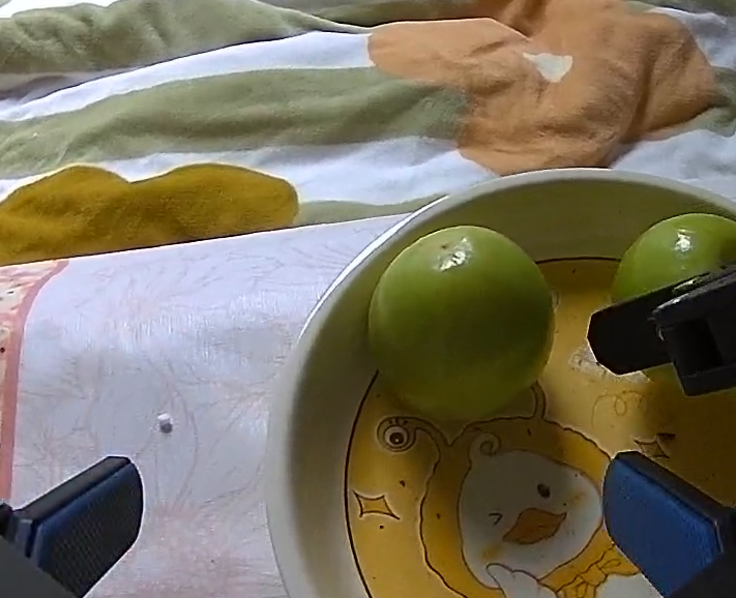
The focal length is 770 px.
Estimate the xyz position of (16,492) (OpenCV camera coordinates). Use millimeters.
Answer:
(-117, 65, 232)

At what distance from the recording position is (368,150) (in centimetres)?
55.3

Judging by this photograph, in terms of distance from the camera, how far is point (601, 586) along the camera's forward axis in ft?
0.67

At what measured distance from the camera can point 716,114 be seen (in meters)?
0.57

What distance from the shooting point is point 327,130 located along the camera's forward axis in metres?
0.56

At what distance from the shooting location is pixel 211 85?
583 millimetres

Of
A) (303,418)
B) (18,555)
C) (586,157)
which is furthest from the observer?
(586,157)

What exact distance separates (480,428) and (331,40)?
0.45 metres

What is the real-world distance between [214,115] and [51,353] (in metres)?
0.35

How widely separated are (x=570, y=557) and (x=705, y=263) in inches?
3.61

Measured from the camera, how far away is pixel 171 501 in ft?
0.76

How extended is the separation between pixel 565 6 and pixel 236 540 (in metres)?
0.57

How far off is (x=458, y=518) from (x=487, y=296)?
66mm

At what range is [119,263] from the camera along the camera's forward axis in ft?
1.00

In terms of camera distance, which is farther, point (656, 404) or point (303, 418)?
point (656, 404)

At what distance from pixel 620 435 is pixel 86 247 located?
41.7 cm

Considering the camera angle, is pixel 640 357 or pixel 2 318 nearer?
pixel 640 357

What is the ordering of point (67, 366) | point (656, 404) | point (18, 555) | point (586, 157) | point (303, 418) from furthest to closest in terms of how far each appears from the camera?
point (586, 157) → point (67, 366) → point (656, 404) → point (303, 418) → point (18, 555)

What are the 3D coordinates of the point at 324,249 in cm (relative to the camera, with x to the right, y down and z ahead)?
(-1.7, -1.9, 29.9)

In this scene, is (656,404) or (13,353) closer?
(656,404)

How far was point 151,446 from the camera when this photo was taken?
24.2 cm

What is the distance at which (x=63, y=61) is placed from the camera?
2.083ft

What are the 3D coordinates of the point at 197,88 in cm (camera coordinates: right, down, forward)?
(-13.5, -16.5, 58.3)
